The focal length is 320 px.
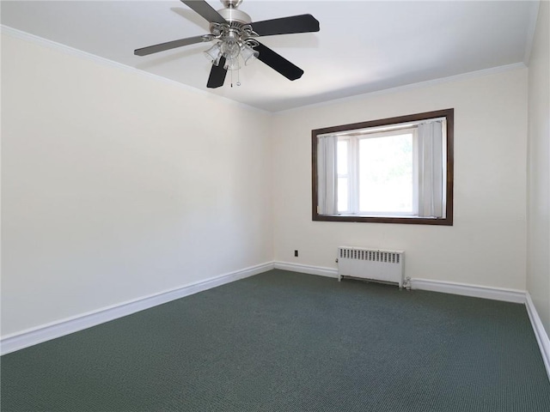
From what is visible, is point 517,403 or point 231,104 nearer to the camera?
point 517,403

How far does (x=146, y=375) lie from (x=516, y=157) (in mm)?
3997

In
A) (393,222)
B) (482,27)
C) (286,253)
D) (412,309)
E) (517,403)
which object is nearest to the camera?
(517,403)

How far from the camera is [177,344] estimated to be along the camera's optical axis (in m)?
2.60

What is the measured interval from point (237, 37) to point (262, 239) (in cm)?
347

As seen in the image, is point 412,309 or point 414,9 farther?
point 412,309

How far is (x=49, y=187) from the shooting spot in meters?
2.78

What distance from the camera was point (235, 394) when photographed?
193 cm

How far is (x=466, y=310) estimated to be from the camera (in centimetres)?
328

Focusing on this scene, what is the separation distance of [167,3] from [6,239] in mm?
2171

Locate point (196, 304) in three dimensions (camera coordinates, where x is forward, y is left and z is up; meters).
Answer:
(3.58, 0.87, -1.08)

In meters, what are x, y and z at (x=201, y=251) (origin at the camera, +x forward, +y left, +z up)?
(4.12, 0.93, -0.58)

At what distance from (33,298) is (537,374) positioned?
147 inches

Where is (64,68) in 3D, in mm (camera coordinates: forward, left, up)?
(2869, 1866, 1220)

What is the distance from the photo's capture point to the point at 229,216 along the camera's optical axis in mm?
4535

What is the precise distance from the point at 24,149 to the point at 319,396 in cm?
288

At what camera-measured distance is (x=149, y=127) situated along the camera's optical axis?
11.6 feet

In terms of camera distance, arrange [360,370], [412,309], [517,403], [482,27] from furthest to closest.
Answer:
1. [412,309]
2. [482,27]
3. [360,370]
4. [517,403]

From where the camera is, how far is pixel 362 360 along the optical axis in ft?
7.61

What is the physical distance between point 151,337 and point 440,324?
254 cm

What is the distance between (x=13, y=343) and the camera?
253 cm

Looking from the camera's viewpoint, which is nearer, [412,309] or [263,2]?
[263,2]

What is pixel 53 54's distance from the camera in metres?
2.80
